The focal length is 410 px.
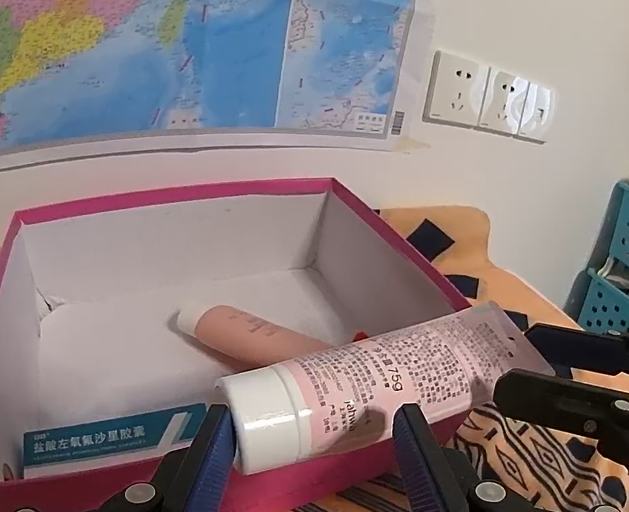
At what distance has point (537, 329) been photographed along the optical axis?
179 mm

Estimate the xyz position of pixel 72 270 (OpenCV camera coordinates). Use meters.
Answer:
(-0.211, 0.007, 0.317)

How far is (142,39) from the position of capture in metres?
0.297

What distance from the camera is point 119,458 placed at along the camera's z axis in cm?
18.2

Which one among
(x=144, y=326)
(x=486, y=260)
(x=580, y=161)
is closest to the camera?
(x=144, y=326)

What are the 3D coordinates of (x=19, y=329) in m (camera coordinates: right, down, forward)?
(-0.211, 0.045, 0.235)

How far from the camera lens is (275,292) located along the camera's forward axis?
1.309 ft

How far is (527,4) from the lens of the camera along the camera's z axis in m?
0.417

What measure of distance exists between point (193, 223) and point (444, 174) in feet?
1.058

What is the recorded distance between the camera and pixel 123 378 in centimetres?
28.0

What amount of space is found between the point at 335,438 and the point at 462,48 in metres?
0.459

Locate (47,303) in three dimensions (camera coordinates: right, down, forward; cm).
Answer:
(-24.1, 3.5, 31.4)

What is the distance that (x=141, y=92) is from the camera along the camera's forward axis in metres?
0.322

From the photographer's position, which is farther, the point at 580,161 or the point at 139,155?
the point at 580,161

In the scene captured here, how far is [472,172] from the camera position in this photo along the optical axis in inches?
20.59

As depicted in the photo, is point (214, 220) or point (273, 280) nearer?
point (214, 220)

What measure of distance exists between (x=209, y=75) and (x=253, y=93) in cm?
4.5

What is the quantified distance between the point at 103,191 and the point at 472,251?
0.455 metres

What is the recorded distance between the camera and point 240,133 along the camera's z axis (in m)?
0.381

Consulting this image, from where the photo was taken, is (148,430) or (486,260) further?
(486,260)

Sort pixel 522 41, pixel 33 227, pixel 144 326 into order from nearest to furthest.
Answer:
pixel 33 227, pixel 144 326, pixel 522 41

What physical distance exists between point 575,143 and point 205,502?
73.3 cm

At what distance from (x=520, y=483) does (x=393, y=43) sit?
1.393 feet
